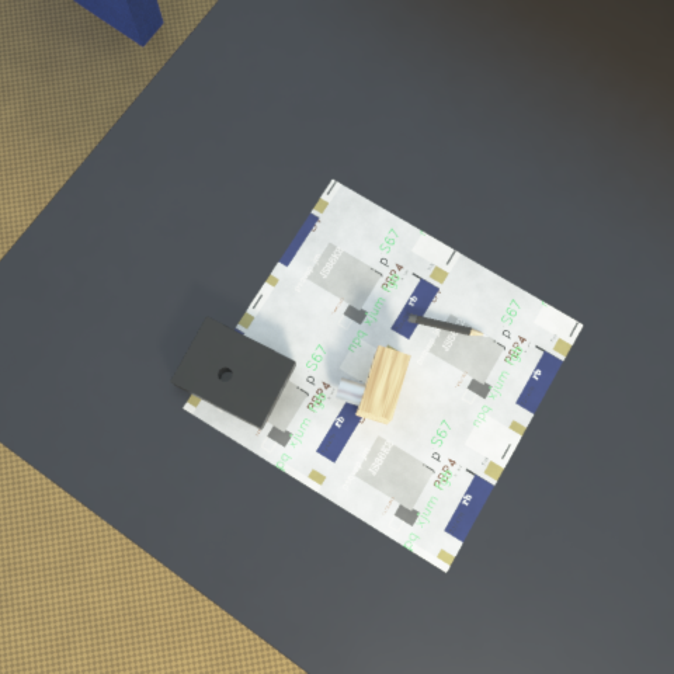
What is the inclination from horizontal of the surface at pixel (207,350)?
0 degrees
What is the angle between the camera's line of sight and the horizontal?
78 degrees
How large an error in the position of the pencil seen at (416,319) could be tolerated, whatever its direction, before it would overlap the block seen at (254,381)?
15 centimeters
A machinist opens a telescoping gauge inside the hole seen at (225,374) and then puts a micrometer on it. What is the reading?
2 centimeters
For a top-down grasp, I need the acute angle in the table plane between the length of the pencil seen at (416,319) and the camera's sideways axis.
13 degrees
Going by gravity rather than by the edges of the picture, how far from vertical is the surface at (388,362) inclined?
90 degrees
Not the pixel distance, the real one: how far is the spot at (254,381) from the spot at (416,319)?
22 centimeters
